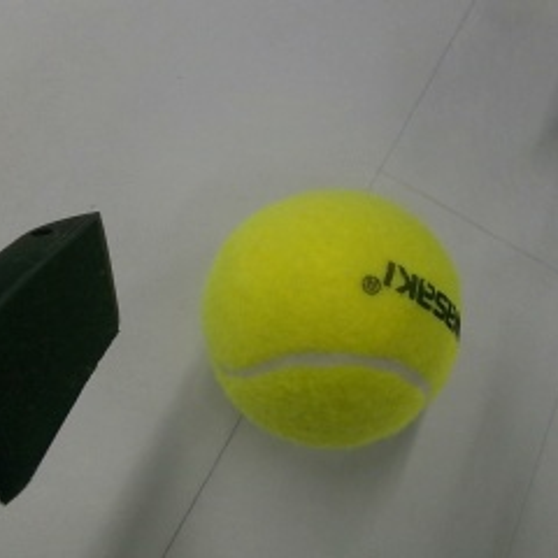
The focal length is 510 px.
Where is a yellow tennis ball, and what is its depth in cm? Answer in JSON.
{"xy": [331, 296], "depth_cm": 10.2}
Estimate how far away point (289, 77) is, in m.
0.20
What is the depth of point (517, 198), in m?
0.20
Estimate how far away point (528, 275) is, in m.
0.19
